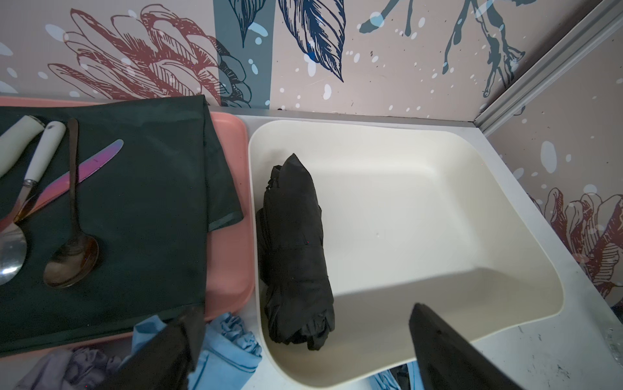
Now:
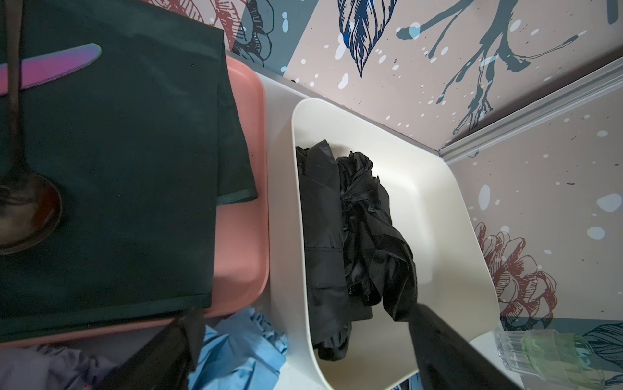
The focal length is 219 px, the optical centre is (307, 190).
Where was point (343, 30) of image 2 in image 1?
[305, 50]
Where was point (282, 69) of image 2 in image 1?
[266, 103]
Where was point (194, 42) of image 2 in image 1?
[182, 112]
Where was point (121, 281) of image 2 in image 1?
[136, 298]
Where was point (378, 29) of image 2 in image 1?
[338, 35]
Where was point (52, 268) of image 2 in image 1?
[94, 294]
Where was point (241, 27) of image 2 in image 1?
[221, 85]
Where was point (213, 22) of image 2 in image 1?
[200, 90]
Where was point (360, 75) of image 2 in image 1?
[341, 80]
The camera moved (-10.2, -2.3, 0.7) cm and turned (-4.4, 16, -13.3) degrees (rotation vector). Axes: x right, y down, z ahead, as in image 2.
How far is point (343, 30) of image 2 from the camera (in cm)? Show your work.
Match in image 1: (305, 50)
Lens distortion: small, but non-square pixels can throw off triangulation
Depth by eye ≈ 34.2 cm
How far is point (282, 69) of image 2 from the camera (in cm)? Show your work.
Match in image 1: (266, 103)
Lens distortion: small, but non-square pixels can throw off triangulation
Depth by eye ≈ 36.9 cm
